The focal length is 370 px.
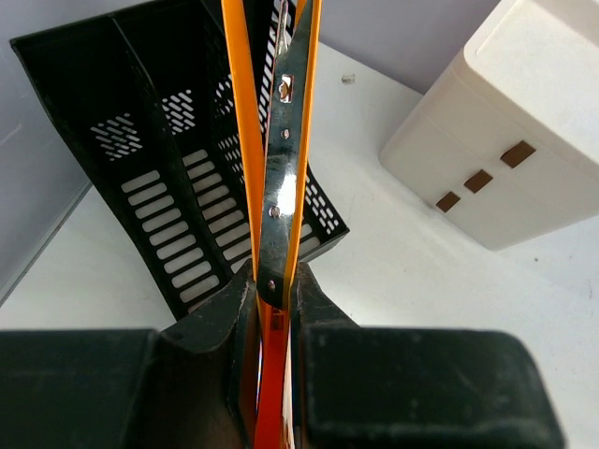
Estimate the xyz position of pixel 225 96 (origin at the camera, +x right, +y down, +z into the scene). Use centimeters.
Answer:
(-8.2, -16.1, 44.8)

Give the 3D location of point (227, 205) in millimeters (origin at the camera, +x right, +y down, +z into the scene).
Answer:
(-101, -36, 573)

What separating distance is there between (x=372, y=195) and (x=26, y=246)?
0.529m

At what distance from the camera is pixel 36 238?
0.516 m

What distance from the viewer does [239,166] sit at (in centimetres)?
53.9

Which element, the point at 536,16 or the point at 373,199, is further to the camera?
the point at 373,199

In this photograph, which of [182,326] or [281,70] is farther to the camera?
[281,70]

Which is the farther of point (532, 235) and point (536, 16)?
point (532, 235)

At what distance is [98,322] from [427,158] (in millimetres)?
527

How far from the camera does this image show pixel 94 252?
522 millimetres

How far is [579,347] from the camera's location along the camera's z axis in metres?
0.603

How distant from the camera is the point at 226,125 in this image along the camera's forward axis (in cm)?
50.1

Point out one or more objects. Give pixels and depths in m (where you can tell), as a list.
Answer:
- orange folder (241, 140)
- dark metal clip strip (284, 168): 0.119 m

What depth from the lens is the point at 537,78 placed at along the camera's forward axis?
437 mm

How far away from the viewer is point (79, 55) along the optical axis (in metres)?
0.341

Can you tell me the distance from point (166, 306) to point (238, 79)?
1.458 feet

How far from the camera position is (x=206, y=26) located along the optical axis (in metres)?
0.373

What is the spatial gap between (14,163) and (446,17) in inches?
25.62
